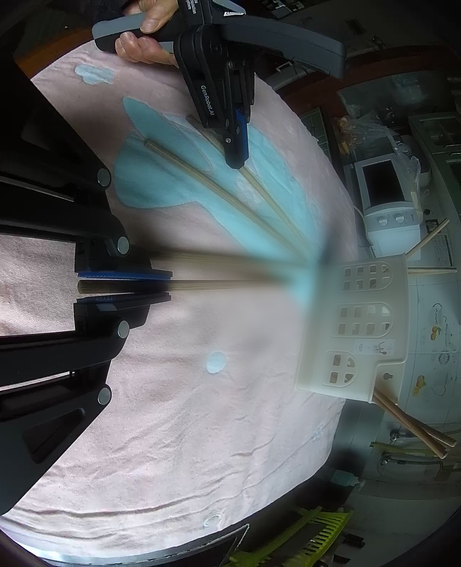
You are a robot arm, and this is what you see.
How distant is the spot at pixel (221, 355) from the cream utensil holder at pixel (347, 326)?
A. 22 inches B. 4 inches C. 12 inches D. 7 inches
D
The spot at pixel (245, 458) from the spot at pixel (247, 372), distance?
4 inches
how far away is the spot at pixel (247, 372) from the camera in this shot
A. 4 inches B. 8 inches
B
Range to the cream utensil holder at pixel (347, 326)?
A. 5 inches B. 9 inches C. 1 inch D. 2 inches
B
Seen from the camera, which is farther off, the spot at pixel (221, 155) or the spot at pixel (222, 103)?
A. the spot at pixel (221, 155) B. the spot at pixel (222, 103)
A
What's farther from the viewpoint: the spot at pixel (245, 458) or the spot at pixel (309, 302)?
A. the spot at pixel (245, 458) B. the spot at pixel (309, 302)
B
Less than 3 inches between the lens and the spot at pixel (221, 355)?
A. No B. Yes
A
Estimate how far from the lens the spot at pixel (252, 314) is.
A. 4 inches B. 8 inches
B
